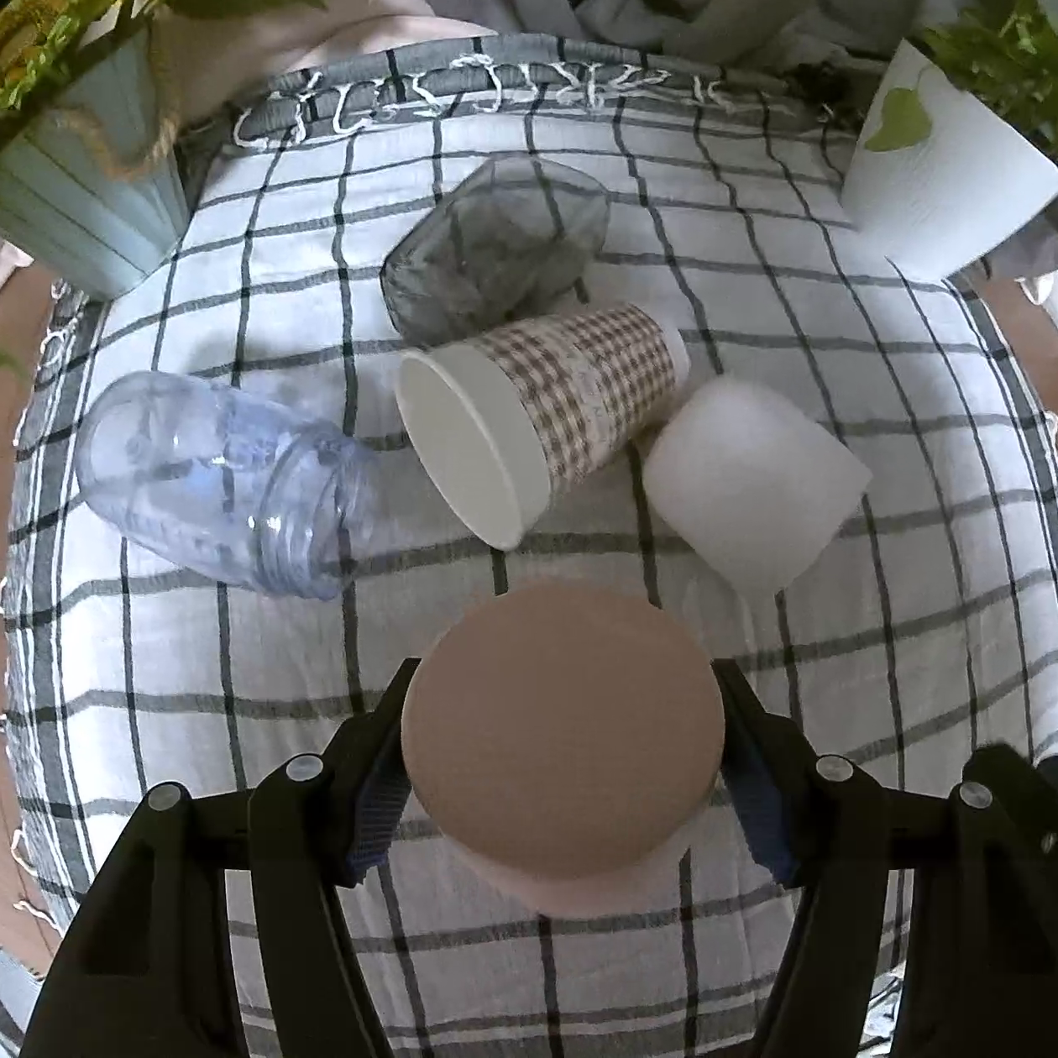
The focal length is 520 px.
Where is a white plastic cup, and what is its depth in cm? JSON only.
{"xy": [515, 411], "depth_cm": 14.0}
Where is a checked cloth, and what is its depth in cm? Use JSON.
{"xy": [940, 631], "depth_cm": 21.0}
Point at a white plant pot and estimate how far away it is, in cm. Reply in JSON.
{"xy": [935, 203], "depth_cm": 21.3}
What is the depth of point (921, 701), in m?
0.200
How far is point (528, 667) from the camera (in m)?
0.092
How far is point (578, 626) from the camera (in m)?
0.096
